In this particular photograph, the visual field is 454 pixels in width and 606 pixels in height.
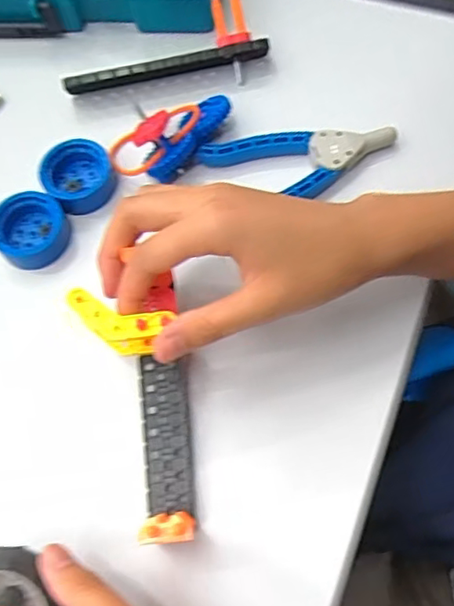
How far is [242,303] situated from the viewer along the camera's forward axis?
0.280m

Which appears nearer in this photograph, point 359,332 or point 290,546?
point 290,546

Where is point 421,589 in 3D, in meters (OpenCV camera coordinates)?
(0.155, 0.227, 0.424)

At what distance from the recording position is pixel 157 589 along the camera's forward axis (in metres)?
0.286

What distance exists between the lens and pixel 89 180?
1.315 ft

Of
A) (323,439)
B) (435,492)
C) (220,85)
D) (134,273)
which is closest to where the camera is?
(134,273)

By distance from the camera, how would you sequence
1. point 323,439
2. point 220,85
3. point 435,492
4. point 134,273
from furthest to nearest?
point 220,85, point 435,492, point 323,439, point 134,273

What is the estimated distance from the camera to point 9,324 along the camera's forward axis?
0.370m

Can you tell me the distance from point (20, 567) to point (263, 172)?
0.940ft

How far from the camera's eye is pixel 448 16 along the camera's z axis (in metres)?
0.443

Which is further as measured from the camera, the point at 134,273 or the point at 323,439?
the point at 323,439

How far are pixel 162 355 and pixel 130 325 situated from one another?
2.5cm

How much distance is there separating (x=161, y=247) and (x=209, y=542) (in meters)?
0.159

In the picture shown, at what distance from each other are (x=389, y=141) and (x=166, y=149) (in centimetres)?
15.1

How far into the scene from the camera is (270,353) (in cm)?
33.8

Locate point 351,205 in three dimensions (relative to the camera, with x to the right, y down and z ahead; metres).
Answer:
(0.068, -0.052, 0.309)

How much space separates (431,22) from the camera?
0.437 m

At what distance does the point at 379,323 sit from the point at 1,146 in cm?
29.9

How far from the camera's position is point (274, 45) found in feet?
1.427

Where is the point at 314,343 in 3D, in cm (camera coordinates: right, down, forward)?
(5.3, 2.5, 33.9)

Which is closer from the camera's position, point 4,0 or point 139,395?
point 139,395

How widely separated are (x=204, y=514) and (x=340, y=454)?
0.276 ft

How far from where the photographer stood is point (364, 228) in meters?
0.291
